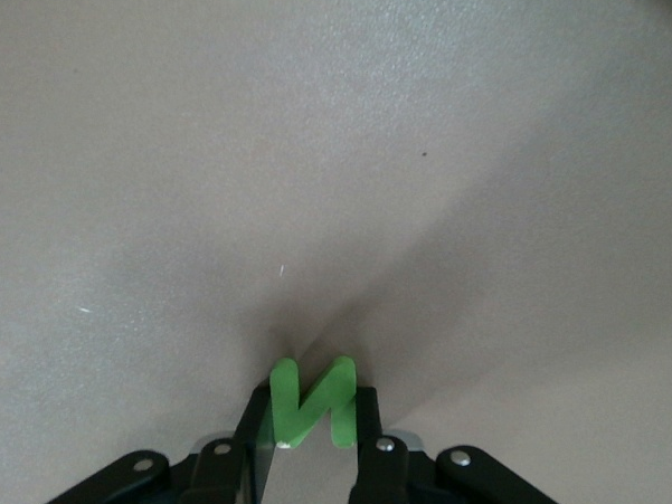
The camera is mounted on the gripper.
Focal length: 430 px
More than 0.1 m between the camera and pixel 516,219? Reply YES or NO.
YES.
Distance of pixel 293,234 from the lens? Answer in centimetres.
About 15 cm.
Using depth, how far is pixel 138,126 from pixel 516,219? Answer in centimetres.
About 13 cm.
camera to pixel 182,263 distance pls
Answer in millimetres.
About 150 mm.
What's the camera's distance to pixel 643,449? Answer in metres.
About 0.16 m.
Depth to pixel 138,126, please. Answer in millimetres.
About 143 mm.
